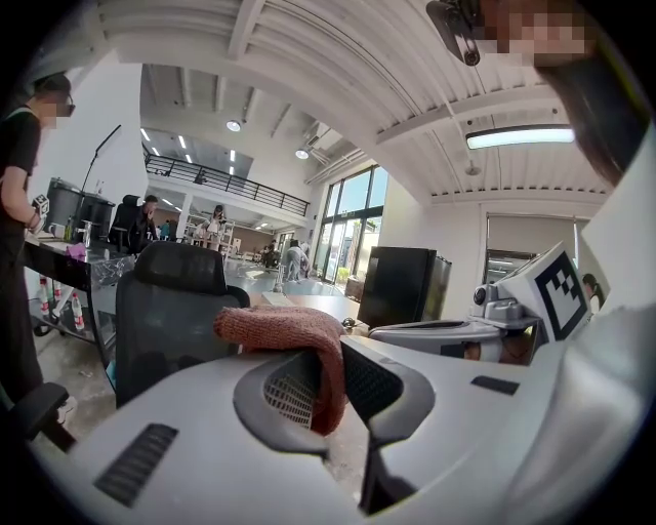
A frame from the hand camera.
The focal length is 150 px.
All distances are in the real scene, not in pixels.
How far is the point at (x=441, y=138) from the point at (x=296, y=168)? Answer: 20.0 ft
Tell me the distance from the viewpoint to the point at (x=319, y=151). Answer: 17.6 ft
Estimate depth: the point at (x=354, y=137). Answer: 5.3 ft
Can you tell me which is farther away, the point at (x=244, y=169) or the point at (x=385, y=143)? Answer: the point at (x=244, y=169)
